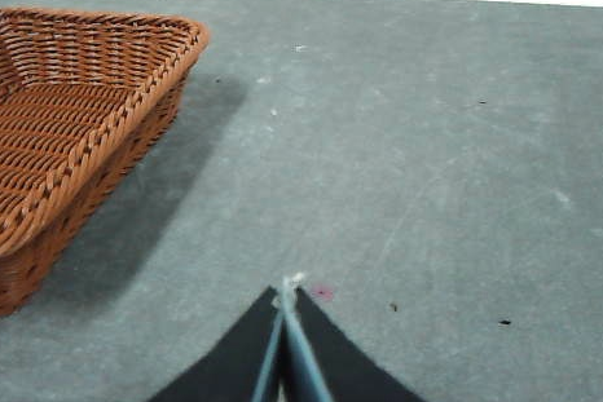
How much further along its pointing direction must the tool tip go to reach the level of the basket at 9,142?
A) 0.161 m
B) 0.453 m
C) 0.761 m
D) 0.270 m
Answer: D
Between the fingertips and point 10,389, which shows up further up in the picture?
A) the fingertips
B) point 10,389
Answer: A
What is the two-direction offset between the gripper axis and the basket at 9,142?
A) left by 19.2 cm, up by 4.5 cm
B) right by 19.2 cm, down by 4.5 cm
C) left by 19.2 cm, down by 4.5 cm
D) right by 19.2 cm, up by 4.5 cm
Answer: C
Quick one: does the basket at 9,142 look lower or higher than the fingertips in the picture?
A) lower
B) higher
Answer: B
